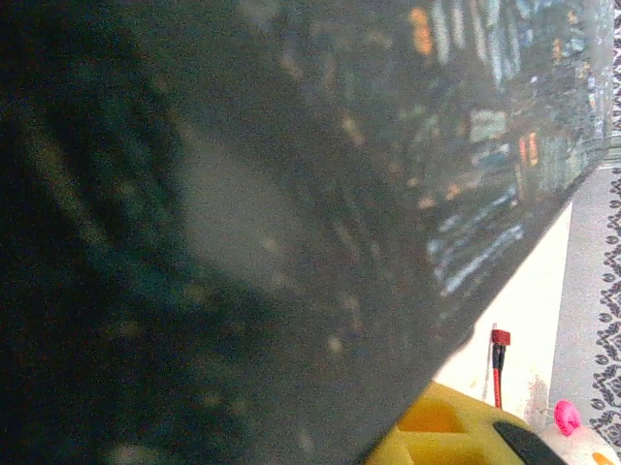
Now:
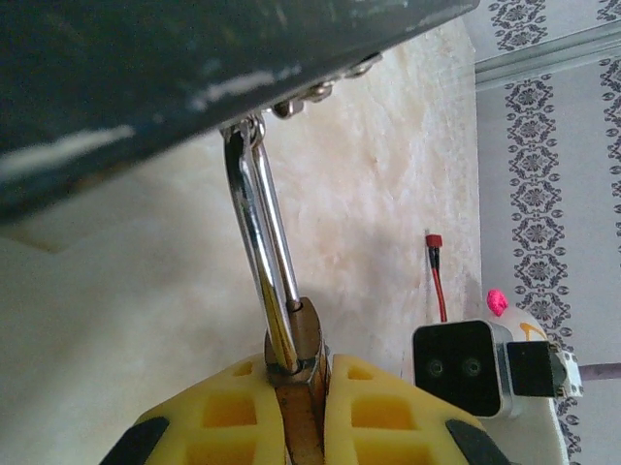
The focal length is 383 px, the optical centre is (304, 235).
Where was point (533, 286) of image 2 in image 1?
[615, 404]
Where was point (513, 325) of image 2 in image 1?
[584, 452]
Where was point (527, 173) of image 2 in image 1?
out of view
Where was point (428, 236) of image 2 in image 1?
[495, 331]
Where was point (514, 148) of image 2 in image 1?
[614, 240]
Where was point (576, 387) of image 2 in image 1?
out of view
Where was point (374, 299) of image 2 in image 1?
hidden
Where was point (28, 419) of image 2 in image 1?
out of view
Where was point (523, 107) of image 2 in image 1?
out of view
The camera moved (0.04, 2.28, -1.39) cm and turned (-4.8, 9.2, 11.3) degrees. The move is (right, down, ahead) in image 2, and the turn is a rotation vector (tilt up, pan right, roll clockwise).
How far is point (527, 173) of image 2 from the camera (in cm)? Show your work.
Match in image 1: out of view, so can't triangulate
Estimated depth ≈ 62.2 cm
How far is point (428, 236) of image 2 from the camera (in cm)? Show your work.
Match in image 1: (495, 331)
Lens distortion: small
With the camera's turn undone = (495, 331) rotated by (4.8, -9.2, -11.3) degrees = (432, 262)
Shift in y = 262 − 236 = 26 px
Pixels from centre = 262 − 235 = 27 px
Depth = (focal length × move down − pixels from centre × move ahead) / shift = (383 × 2.28 − 27 × (-1.39)) / 26 = (873.24 − (-37.53)) / 26 = 910.77 / 26 = 35.0 cm
